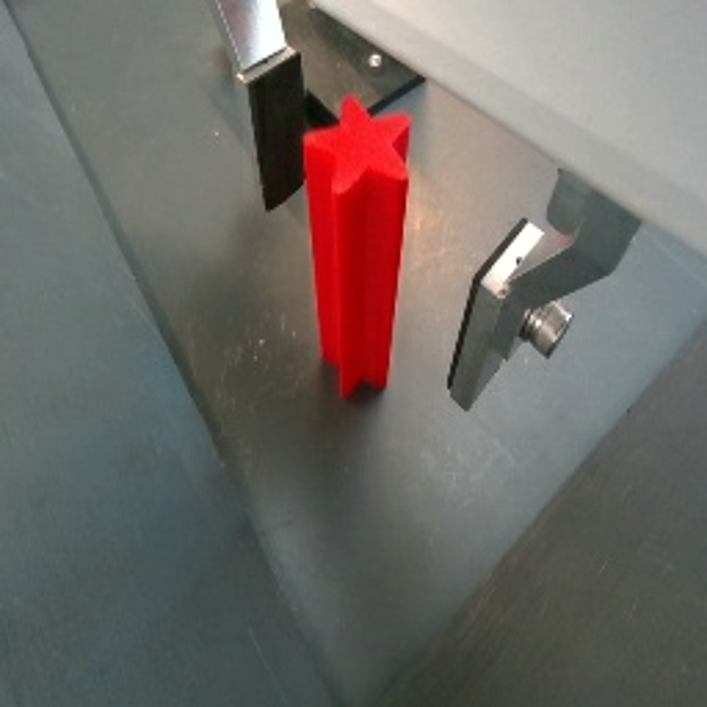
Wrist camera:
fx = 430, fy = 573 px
how much behind the point at (379, 313) is the point at (462, 252)
(in mm) Roughly is fine. Return JSON.
Answer:
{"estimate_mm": 73}
how much behind the point at (415, 492) is the point at (34, 103)
(in mm) Roughly is fine. Return JSON.
Answer:
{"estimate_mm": 86}
how much behind the point at (122, 567) is the point at (476, 244)
(in mm) Roughly is fine. Return JSON.
Answer:
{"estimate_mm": 112}
How far would I have to move to get from the point at (34, 103) to the point at (379, 313) in a straight line? (in mm) Roughly is fine. Return JSON.
Answer:
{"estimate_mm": 265}
At what distance from the camera does the point at (136, 161) appear? (in mm) Roughly is fine. Return JSON.
Answer:
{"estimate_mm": 284}
How far off is the point at (415, 492) from the point at (476, 244)? (in mm) Roughly is fine. Return JSON.
Answer:
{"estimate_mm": 118}
